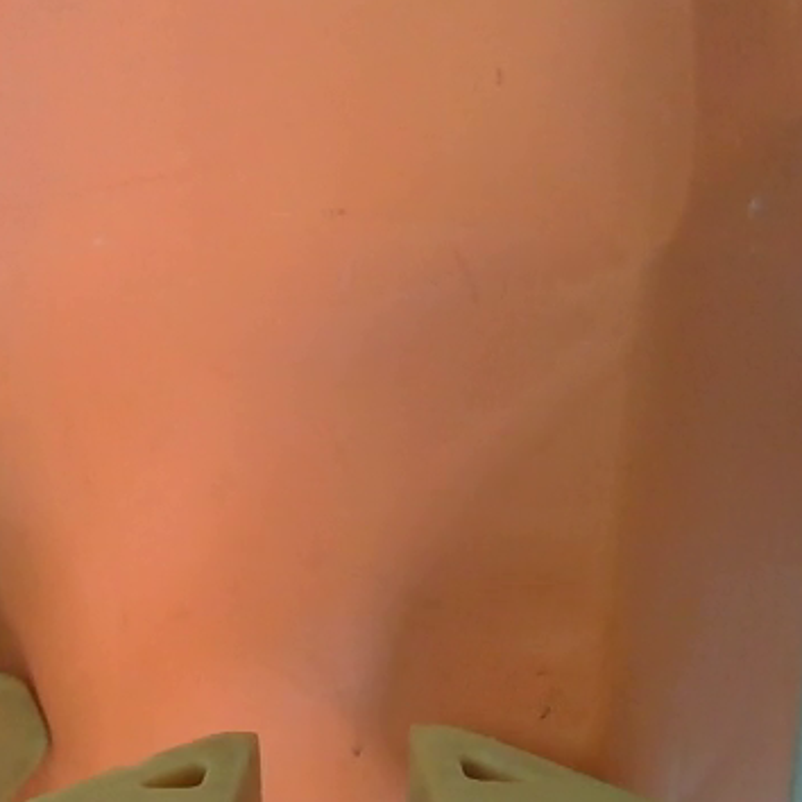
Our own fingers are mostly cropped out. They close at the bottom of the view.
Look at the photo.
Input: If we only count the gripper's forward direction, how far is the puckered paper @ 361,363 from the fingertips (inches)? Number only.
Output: 1.1
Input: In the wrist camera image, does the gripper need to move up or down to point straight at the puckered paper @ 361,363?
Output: up
